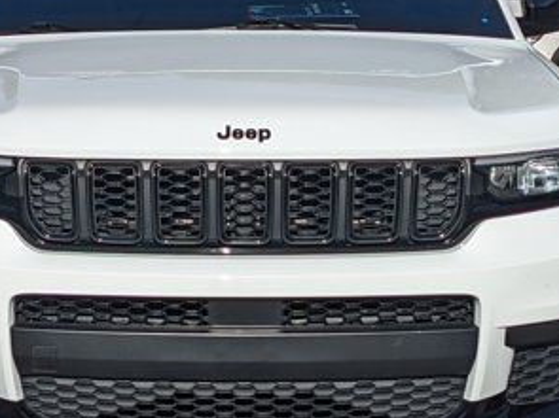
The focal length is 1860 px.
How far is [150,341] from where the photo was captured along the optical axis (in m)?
4.03

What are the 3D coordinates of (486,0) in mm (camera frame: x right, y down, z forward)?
(623, -629, 5626)

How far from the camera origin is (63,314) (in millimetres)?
4089

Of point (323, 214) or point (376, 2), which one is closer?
point (323, 214)

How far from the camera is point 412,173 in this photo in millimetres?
4147

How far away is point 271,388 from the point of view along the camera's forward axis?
4099mm

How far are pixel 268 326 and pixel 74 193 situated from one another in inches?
20.6

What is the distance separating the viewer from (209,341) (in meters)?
4.04

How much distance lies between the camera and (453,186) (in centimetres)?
418

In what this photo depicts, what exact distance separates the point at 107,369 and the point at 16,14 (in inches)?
68.4

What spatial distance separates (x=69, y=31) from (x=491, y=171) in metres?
1.61

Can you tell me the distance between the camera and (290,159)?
4108 millimetres

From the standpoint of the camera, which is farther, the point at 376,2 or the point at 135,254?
the point at 376,2

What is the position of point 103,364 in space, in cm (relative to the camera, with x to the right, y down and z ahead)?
(-38, 34, 405)

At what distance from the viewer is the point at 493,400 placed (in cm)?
422

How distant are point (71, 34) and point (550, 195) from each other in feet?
5.32

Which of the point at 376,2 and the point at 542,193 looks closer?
the point at 542,193

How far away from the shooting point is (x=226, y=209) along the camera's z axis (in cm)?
412

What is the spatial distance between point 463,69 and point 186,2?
104 centimetres

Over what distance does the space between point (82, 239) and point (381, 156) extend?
0.69 meters

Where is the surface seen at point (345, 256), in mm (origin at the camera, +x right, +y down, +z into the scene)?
(146, 105, 4112)
